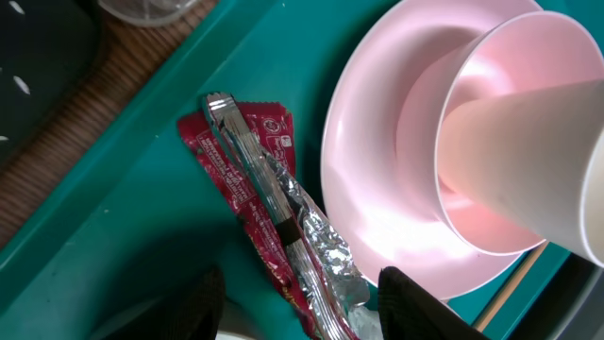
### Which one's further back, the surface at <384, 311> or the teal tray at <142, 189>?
The teal tray at <142, 189>

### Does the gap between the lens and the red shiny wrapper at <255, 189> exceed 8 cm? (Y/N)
Y

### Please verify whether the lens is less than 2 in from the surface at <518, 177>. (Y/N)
N

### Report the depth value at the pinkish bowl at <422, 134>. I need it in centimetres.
14.7 cm

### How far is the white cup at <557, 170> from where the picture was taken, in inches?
4.3 in

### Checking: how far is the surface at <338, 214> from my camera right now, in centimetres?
16.5 cm

